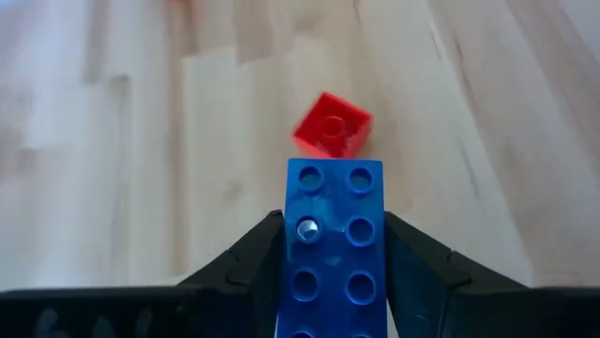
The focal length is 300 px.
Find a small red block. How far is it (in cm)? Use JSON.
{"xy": [330, 124], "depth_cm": 16.3}
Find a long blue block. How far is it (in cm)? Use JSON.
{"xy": [335, 234], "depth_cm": 9.0}
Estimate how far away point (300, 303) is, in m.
0.085
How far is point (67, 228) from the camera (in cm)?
19.9
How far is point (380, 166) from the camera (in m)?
0.096
